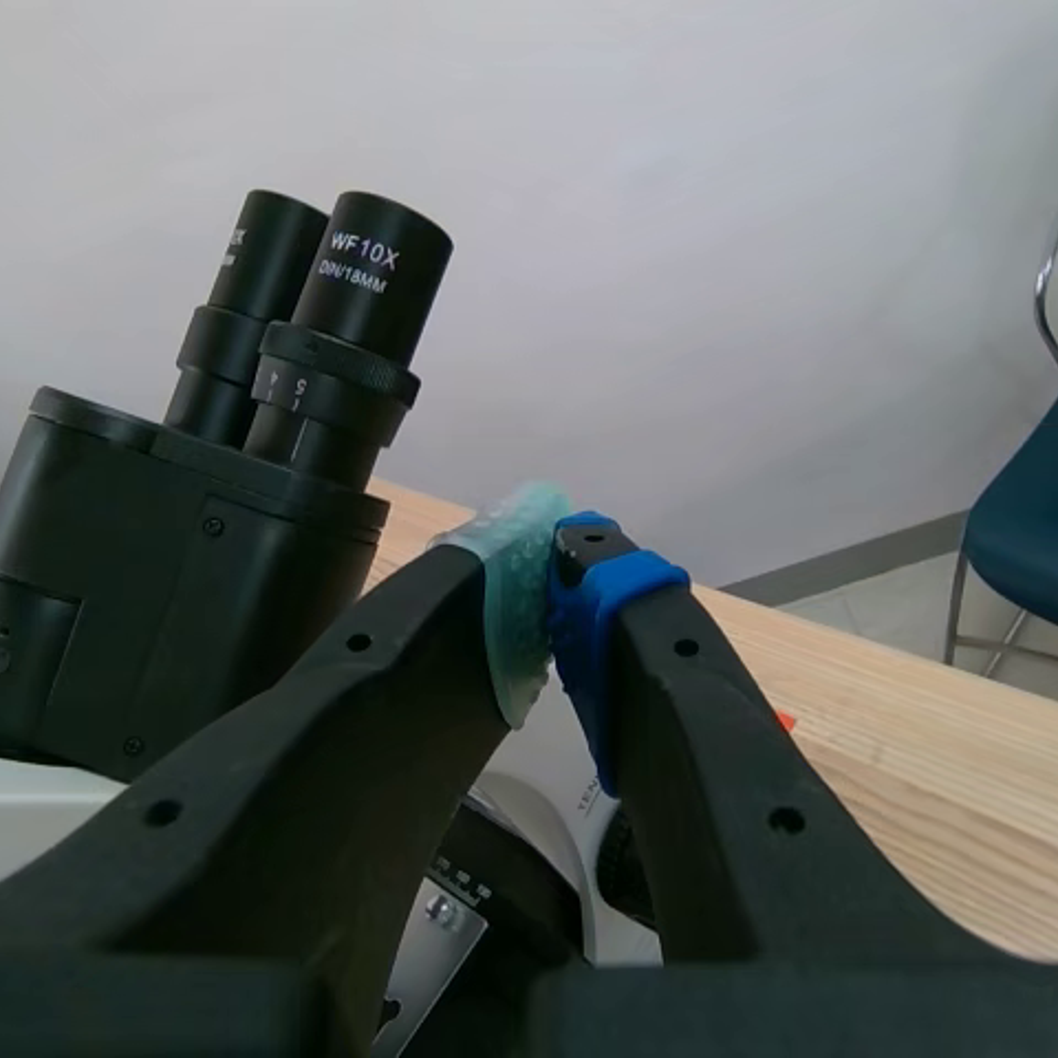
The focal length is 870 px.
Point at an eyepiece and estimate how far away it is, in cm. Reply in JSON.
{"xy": [336, 386], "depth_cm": 18.4}
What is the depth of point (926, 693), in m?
0.470
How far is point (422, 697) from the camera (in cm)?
9.4
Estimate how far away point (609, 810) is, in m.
0.308
